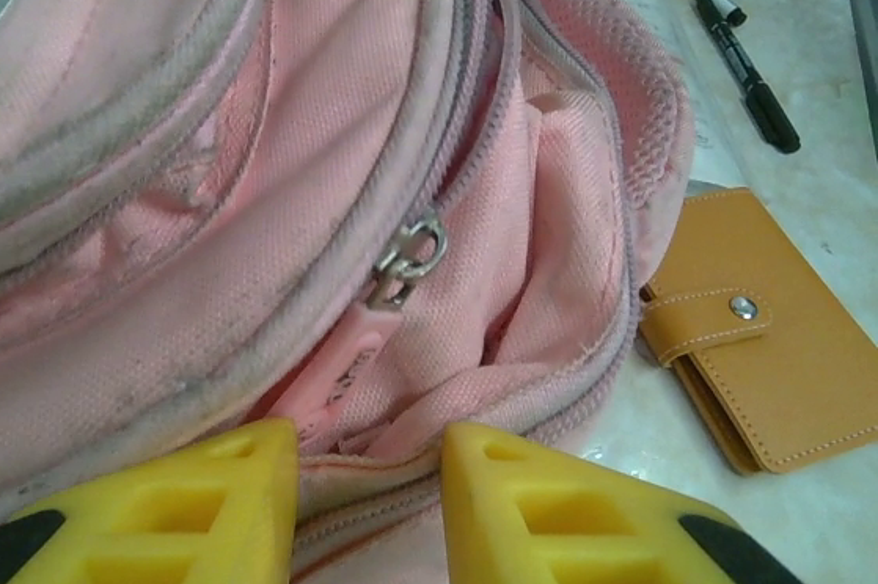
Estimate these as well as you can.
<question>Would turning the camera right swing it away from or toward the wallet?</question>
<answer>toward</answer>
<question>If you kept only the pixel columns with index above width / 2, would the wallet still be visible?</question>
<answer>yes</answer>
